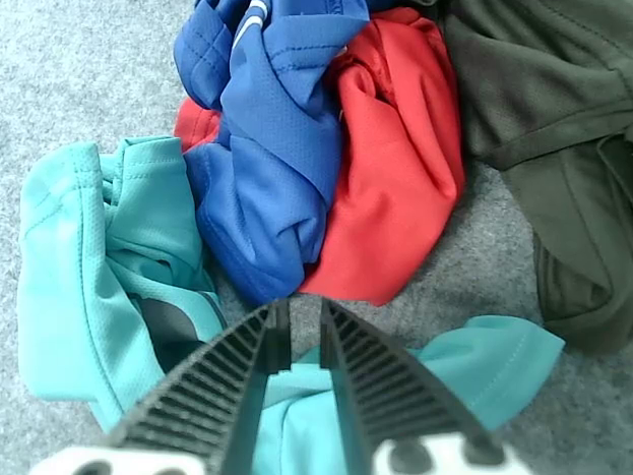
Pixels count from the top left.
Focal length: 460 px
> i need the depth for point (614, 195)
18.0 centimetres
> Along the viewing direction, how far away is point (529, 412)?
19.7 centimetres
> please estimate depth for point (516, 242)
21.9 centimetres
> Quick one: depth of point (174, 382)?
9.5 centimetres
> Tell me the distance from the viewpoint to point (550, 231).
19.0 centimetres
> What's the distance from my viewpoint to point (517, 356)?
17.3 centimetres
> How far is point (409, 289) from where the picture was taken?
22.3 centimetres
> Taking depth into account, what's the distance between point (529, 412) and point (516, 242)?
7.5 centimetres
